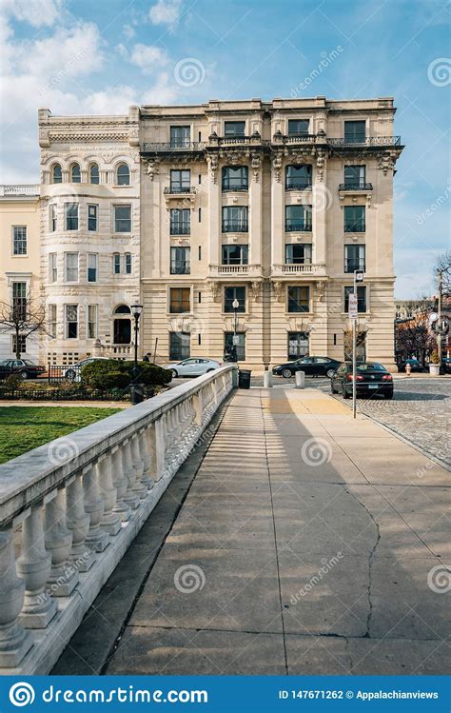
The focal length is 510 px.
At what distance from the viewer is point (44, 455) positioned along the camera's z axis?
3.05m

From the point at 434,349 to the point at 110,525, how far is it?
80955 millimetres

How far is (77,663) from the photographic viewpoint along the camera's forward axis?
9.11 feet

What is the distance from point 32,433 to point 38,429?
59 cm

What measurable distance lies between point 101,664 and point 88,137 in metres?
47.1

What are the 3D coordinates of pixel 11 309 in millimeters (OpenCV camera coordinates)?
(-18489, -4035, 43719)

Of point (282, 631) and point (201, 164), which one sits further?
point (201, 164)

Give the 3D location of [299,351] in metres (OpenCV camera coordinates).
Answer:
(6.27, -0.40, 42.97)

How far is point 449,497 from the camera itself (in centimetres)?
599

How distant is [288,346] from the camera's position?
141 ft

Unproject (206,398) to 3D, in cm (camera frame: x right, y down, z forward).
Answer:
(-46, 103, 1248)

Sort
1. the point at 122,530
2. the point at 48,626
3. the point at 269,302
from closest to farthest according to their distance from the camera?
the point at 48,626, the point at 122,530, the point at 269,302

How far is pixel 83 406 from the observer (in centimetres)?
1731

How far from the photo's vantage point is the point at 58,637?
9.19 feet

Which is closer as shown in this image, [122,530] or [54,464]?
[54,464]

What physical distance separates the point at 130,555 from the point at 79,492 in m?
1.14

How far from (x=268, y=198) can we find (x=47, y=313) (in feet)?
70.0

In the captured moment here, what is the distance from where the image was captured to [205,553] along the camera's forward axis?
4.28 metres

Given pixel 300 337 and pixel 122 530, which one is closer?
pixel 122 530

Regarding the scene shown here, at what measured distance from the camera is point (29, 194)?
4428 centimetres

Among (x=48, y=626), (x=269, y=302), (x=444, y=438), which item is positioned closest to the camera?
(x=48, y=626)

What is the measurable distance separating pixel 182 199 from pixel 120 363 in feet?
84.6

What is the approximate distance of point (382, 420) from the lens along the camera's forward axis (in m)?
13.2
